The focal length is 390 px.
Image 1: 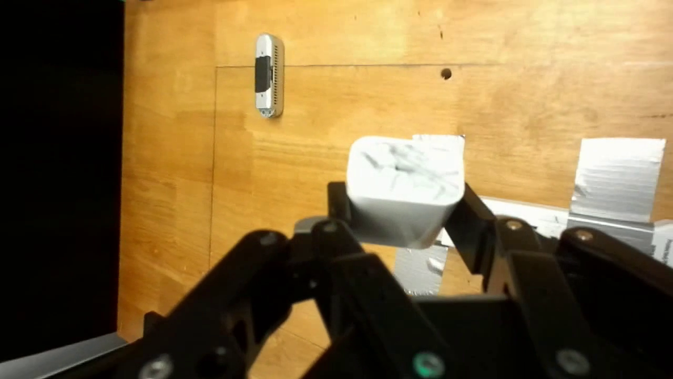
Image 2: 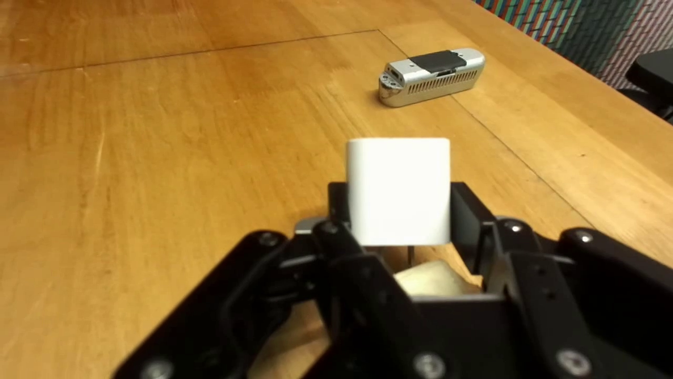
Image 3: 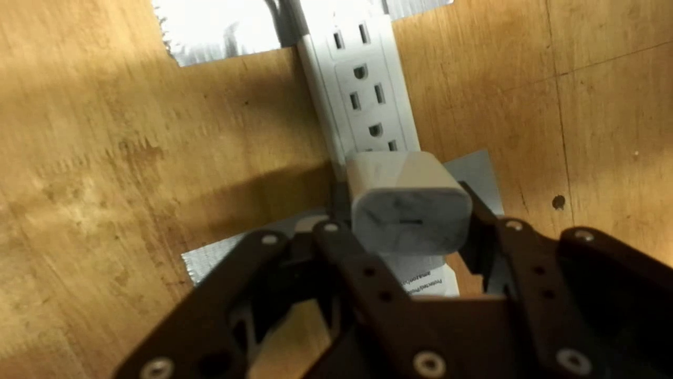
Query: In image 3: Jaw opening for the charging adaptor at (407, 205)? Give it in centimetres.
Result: 4.3
